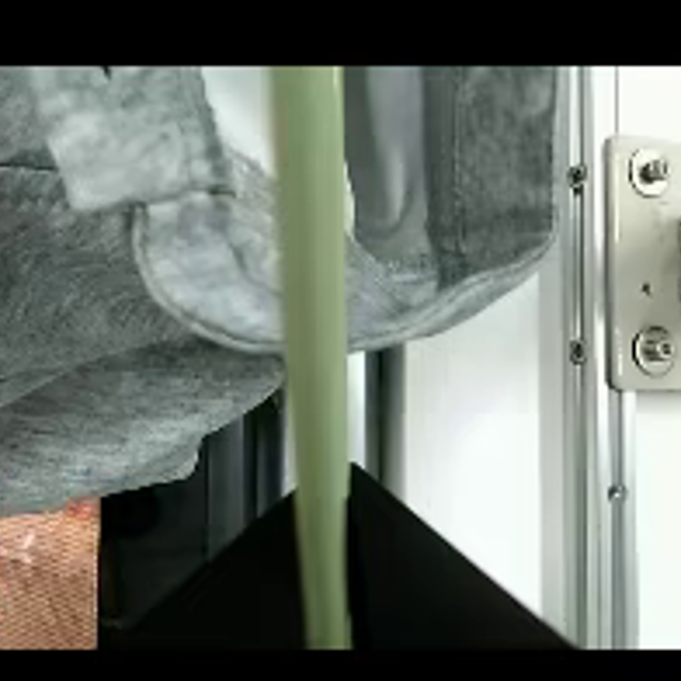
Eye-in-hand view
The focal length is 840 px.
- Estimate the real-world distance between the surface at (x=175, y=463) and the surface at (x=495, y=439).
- 12.9 centimetres.
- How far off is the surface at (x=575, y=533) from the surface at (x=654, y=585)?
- 4.9 centimetres.
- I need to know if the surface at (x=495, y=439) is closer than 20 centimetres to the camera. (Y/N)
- N.
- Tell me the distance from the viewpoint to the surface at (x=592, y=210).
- 32.7 centimetres.
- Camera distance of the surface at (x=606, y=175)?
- 32.7 centimetres.
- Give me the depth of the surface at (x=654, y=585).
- 34.5 centimetres.
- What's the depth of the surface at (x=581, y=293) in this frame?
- 33.0 centimetres.
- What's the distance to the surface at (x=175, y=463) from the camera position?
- 24.8 centimetres.
